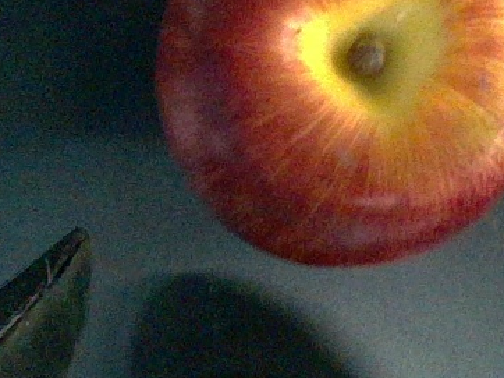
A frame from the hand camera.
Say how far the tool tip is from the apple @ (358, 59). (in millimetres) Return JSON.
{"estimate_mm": 35}

